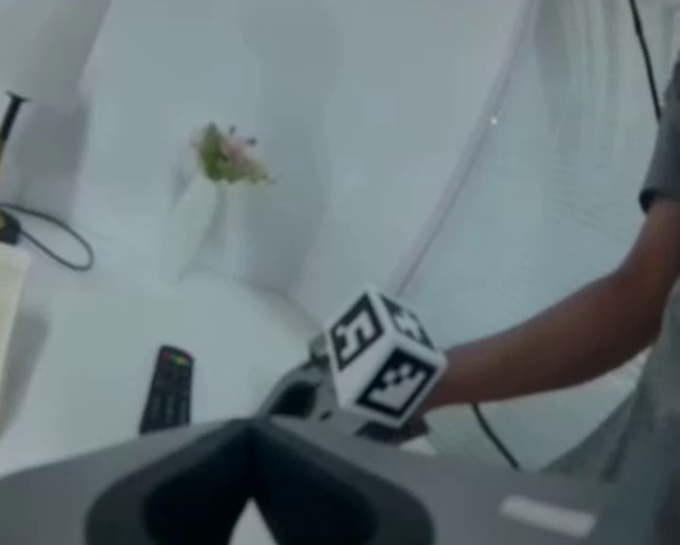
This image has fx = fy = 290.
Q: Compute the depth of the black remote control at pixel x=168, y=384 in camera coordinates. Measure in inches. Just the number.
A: 9.3
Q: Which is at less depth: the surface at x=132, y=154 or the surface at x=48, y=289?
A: surface at x=48, y=289
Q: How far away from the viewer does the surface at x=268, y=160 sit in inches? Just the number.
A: 25.0
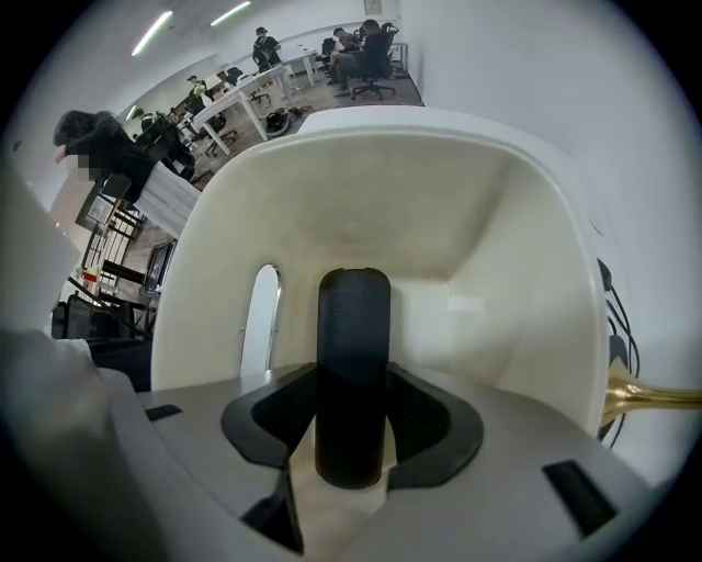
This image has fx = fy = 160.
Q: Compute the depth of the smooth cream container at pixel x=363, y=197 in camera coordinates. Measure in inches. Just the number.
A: 2.7
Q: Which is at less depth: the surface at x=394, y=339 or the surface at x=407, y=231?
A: surface at x=407, y=231
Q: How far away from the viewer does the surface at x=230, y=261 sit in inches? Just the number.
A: 2.7
